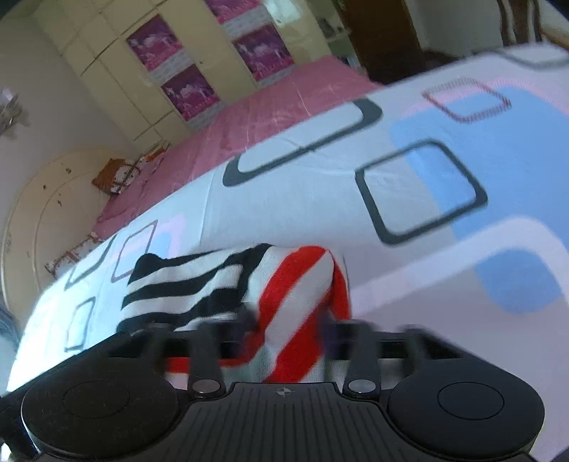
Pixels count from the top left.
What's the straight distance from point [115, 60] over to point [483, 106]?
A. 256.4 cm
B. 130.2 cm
A. 256.4 cm
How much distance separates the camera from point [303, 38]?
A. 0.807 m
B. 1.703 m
B. 1.703 m
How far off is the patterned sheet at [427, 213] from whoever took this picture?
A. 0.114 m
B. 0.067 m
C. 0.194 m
C. 0.194 m
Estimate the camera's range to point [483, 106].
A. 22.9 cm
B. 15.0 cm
A. 22.9 cm
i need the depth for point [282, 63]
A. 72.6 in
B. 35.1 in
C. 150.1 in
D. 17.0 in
A. 72.6 in
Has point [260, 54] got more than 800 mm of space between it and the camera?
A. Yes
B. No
A. Yes
